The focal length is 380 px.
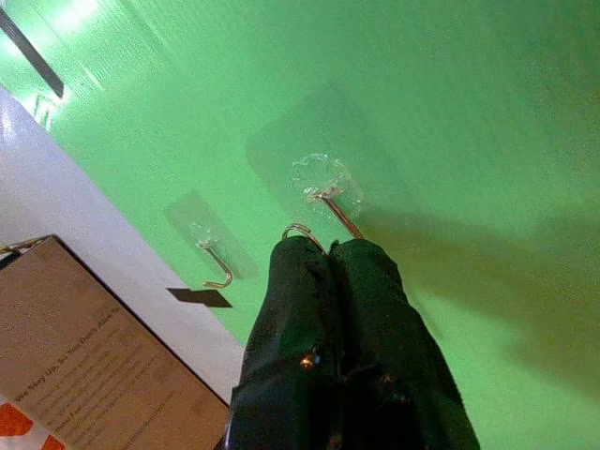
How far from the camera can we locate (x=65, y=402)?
522 mm

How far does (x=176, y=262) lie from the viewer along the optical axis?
0.280 m

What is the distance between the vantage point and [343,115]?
4.23 inches

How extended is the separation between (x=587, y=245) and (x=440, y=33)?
0.207 feet

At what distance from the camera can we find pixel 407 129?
0.326ft

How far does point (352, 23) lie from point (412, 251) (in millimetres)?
72

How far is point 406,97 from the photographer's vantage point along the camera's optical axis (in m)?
0.094

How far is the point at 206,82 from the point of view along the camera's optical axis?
133mm

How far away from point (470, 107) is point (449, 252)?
0.047 meters

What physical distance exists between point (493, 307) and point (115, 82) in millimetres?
182

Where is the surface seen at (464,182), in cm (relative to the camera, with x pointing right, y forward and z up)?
(4.4, 9.9, 1.1)

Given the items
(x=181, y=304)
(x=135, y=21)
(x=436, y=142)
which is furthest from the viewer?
(x=181, y=304)

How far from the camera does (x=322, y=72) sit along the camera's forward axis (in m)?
0.103

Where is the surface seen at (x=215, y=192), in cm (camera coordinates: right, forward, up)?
(-4.0, 17.9, 1.4)

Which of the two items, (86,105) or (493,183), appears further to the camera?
(86,105)

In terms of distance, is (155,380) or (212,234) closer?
(212,234)

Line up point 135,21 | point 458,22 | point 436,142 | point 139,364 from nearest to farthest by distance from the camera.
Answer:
point 458,22
point 436,142
point 135,21
point 139,364

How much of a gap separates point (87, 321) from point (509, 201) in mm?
599

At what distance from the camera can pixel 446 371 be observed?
67mm

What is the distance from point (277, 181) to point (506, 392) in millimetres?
126

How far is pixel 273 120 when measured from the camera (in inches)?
4.91

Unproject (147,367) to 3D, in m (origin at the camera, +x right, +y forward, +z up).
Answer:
(-0.236, 0.579, -0.225)
